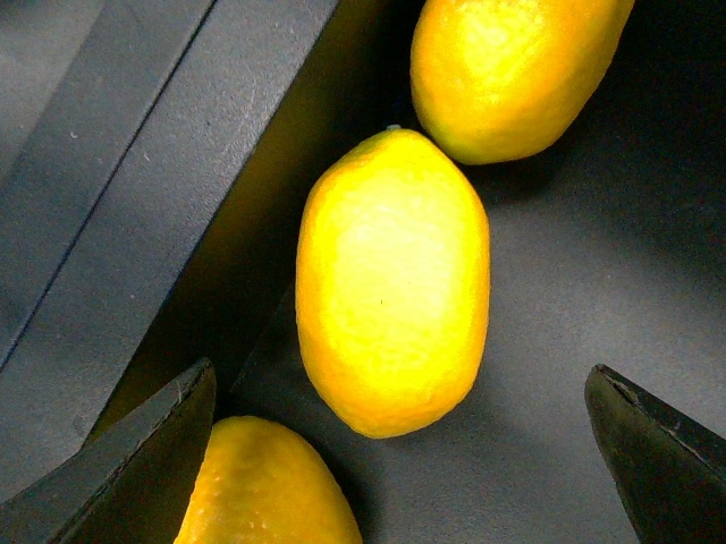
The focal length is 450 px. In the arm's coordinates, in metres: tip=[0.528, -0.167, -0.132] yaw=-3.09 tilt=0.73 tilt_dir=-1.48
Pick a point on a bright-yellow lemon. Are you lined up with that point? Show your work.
Bright-yellow lemon: at (391, 285)
Going straight down, the gripper lands at: (398, 378)
Gap right in the image ≈ -0.002 m
Gap up in the image ≈ 0.021 m
Image right, in the arm's axes = (cos(yaw), sin(yaw)) = (cos(-3.09), sin(-3.09)) = (-0.999, -0.052)
Image up, in the arm's axes = (-sin(yaw), cos(yaw)) = (0.052, -0.999)
Move = gap right × image right + gap up × image up = -0.002 × (-0.999, -0.052) + 0.021 × (0.052, -0.999) = (0.003, -0.021) m
New position = tip + move = (0.528, -0.167) + (0.003, -0.021) = (0.531, -0.188) m
Length of the move = √(0.003² + (-0.021)²) = 0.021 m
Lined up (within 0.02 m)? 0.021 ≥ 0.02, so no
